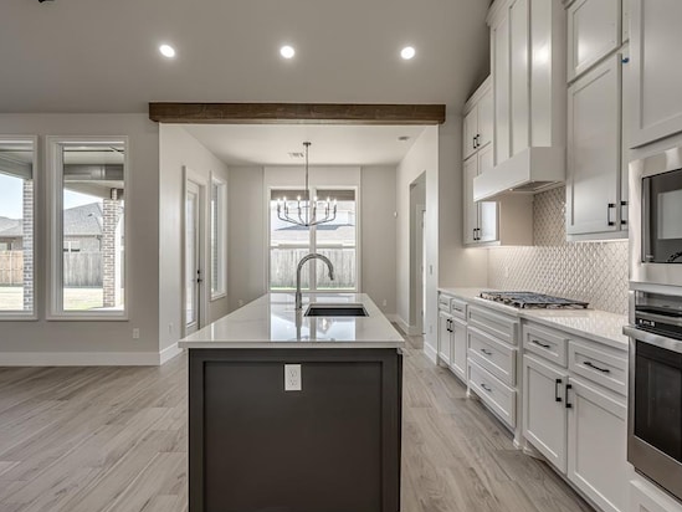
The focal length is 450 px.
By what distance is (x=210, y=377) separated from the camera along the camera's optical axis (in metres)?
2.03

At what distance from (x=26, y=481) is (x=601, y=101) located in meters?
3.86

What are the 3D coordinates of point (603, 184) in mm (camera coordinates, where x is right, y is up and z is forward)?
(1399, 381, 2339)

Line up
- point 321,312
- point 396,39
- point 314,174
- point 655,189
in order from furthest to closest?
point 314,174, point 396,39, point 321,312, point 655,189

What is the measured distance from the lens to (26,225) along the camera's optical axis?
542 cm

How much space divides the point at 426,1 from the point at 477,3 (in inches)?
17.8

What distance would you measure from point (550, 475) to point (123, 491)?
2441 mm

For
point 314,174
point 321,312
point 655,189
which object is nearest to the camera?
point 655,189

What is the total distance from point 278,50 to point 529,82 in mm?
2439

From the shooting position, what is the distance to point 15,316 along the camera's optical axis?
530cm

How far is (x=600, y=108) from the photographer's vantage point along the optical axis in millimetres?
2343

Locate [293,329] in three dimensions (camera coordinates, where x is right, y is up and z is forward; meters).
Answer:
(-0.23, -0.37, 2.25)

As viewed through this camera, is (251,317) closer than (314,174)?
Yes

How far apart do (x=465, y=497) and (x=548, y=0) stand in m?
3.00

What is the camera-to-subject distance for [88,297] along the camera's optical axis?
17.6 feet

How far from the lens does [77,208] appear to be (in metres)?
5.41

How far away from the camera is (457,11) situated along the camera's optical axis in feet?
13.1

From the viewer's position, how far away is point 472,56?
4.37 meters

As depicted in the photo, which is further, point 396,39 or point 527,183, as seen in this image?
point 396,39

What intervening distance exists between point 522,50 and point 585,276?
1.67m

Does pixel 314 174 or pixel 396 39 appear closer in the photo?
pixel 396 39

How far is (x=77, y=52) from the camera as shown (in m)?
4.52

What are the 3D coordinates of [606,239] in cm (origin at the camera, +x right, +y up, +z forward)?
(142, 9, 233)
